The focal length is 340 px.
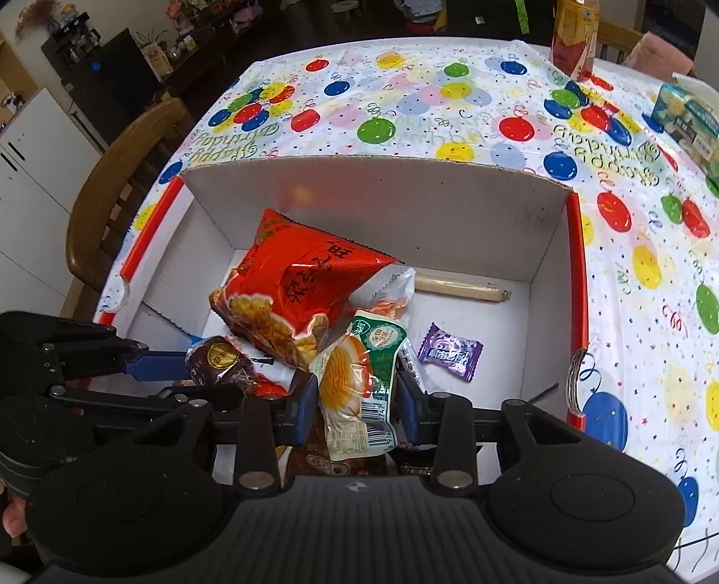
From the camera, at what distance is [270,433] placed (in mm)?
73

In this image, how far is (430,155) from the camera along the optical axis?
0.328m

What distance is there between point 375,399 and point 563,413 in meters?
0.084

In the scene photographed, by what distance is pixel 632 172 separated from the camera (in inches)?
10.83

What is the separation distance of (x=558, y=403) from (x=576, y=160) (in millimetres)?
290

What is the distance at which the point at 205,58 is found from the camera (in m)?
2.149

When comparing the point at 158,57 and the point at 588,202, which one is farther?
the point at 158,57

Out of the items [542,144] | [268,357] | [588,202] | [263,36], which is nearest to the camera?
[268,357]

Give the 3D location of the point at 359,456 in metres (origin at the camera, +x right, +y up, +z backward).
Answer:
(0.000, -0.066, -0.125)

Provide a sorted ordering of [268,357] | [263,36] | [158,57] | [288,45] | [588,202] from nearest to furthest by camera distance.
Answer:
[268,357] → [588,202] → [158,57] → [288,45] → [263,36]

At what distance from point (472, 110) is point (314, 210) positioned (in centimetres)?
26.2

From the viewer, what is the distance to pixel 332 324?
0.197 meters

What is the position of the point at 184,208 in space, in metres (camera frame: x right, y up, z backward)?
(-0.137, 0.067, -0.236)

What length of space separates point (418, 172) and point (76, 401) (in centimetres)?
20.9

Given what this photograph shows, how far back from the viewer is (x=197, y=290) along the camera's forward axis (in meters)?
0.271

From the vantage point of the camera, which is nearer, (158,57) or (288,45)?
(158,57)

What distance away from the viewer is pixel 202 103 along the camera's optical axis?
2.025m

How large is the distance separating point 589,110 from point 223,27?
3.323 metres

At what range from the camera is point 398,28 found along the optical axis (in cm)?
206.3

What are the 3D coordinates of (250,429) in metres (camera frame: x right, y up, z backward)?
(-0.027, -0.033, -0.074)

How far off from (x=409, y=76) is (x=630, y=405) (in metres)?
0.477

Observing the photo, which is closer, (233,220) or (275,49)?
(233,220)

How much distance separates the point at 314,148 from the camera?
365 mm
